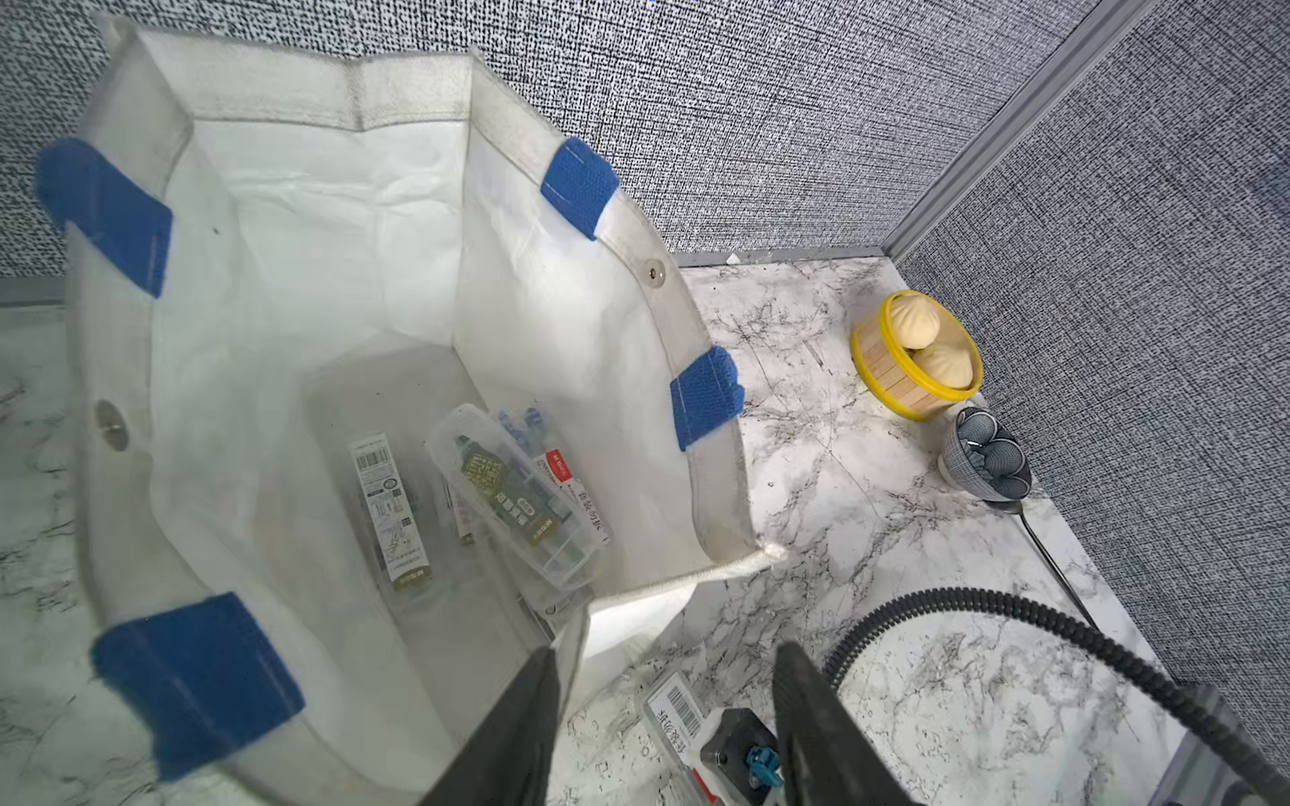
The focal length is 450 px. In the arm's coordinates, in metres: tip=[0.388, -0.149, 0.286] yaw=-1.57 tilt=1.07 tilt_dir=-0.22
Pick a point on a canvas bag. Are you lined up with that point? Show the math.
Canvas bag: at (369, 230)
Where the gripper would land if lowered vertically: (516, 696)
Error right in the picture: about -0.135 m
Error up in the picture: about 0.220 m
Picture right, in the arm's axes = (cos(yaw), sin(yaw)) = (cos(-1.57), sin(-1.57)) = (0.001, -1.000)
Picture up, in the arm's axes = (-sin(yaw), cos(yaw)) = (1.000, 0.001)
Move = error right * picture right + error up * picture up = -0.135 * (0.001, -1.000) + 0.220 * (1.000, 0.001) = (0.220, 0.135) m
Target = tip + move = (0.388, -0.149) + (0.220, 0.135) = (0.608, -0.014) m
Distance to move = sqrt(0.220^2 + 0.135^2) = 0.258 m
Lined up (within 0.02 m)? 0.258 >= 0.02, so no
